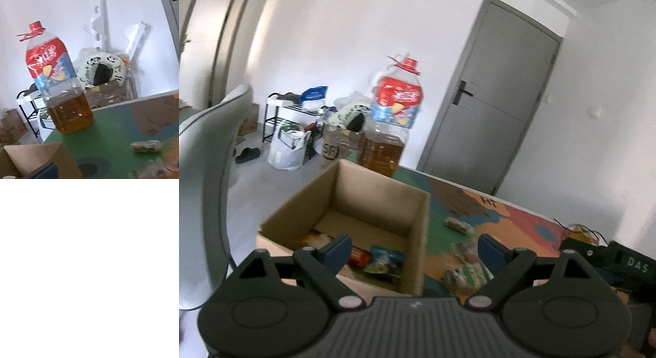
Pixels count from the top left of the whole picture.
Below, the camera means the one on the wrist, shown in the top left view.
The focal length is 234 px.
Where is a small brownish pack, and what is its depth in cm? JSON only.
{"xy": [146, 146], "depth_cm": 41.8}
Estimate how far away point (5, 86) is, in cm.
243.1
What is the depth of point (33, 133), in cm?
251.6
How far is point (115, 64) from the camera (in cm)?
174.6
